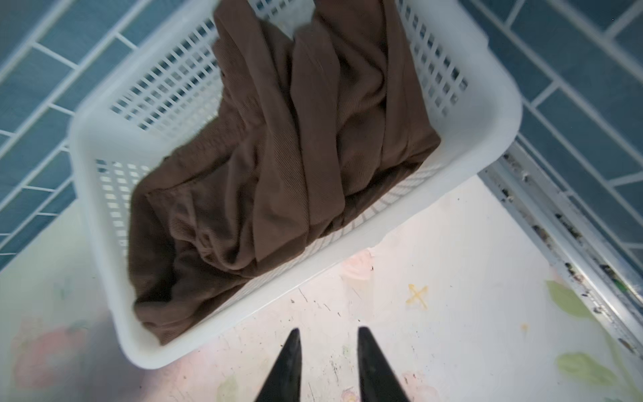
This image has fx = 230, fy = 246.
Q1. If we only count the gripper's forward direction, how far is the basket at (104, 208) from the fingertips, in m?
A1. 0.156 meters

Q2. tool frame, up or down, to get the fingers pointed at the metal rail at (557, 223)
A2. Down

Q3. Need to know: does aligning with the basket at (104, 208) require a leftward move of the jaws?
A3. Yes

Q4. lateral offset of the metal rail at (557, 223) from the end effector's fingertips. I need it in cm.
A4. 26.0 centimeters right

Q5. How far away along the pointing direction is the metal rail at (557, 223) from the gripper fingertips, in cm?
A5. 15.5 centimeters

